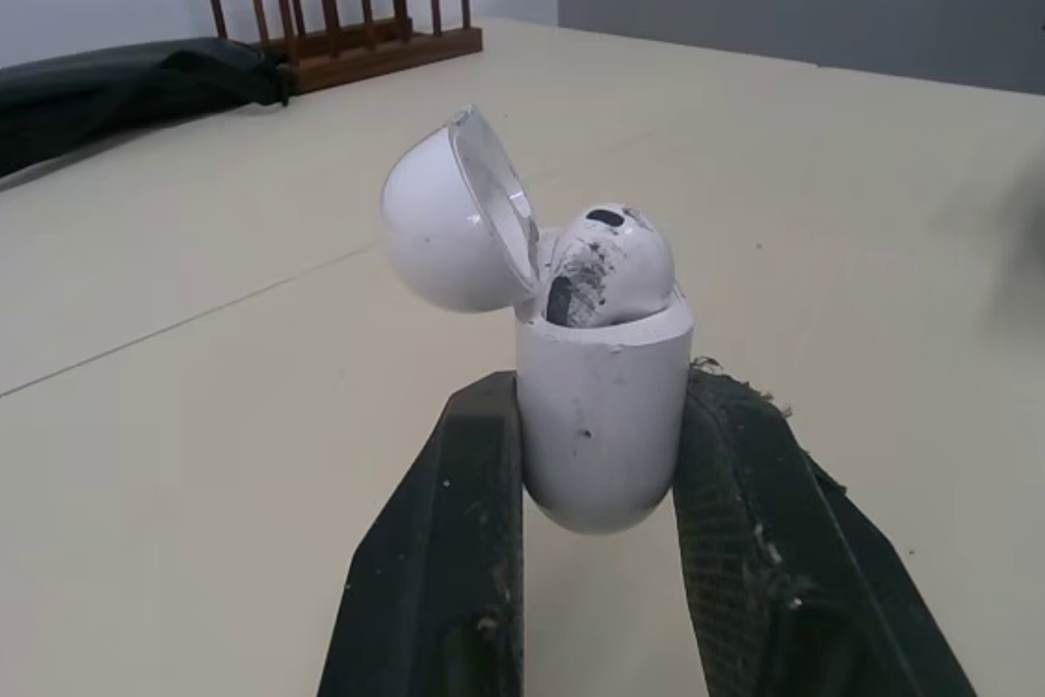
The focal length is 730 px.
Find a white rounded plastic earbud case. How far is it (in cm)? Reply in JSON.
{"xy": [601, 372], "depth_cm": 7.7}
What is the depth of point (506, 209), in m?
0.080
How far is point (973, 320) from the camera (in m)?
0.259
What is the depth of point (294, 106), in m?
0.521
